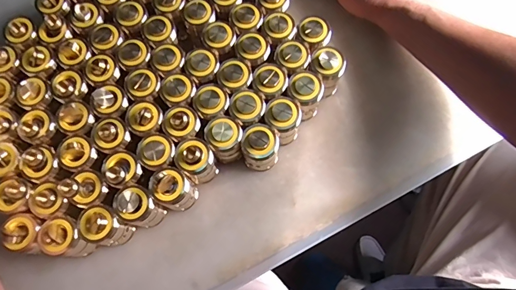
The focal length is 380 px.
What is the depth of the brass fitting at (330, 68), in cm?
43.9
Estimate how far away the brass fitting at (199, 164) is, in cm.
41.9
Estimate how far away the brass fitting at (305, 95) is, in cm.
43.7
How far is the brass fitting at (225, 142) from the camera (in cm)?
42.5
